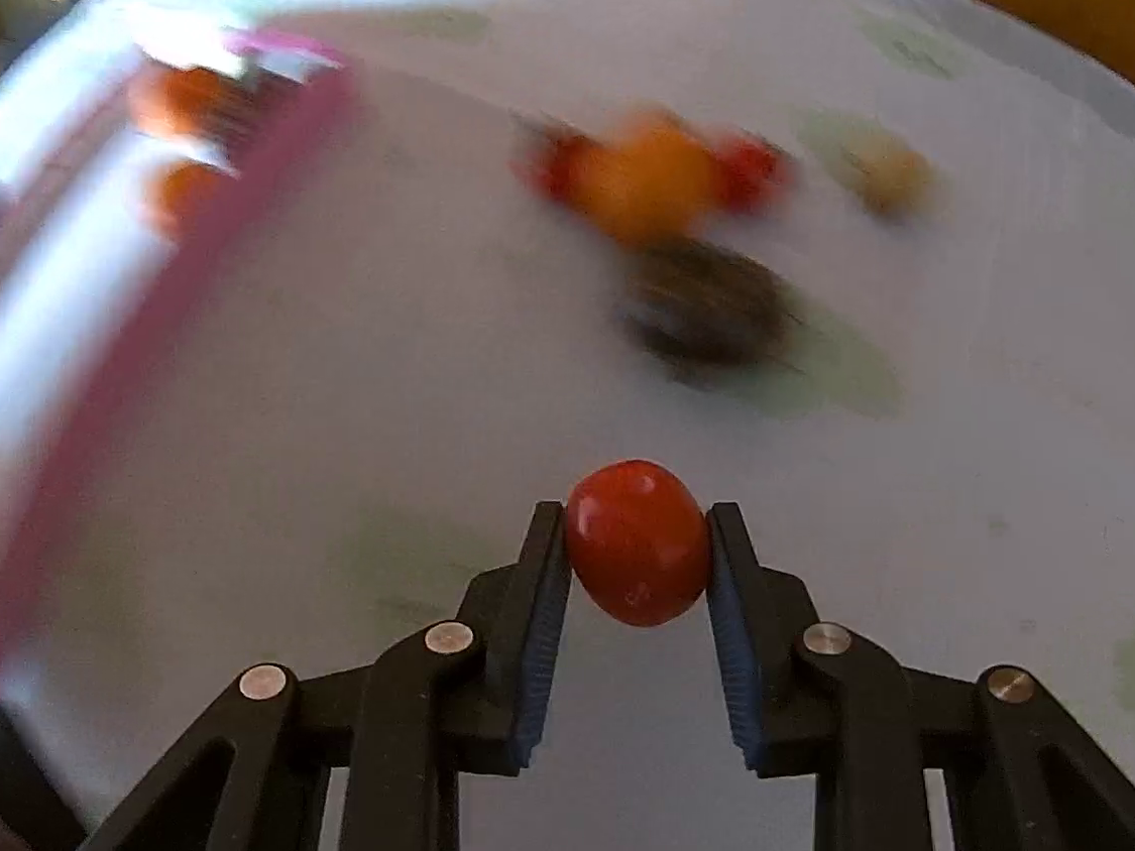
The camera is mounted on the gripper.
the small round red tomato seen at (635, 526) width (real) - 2.5 centimeters
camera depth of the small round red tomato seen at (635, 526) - 10.4 centimeters
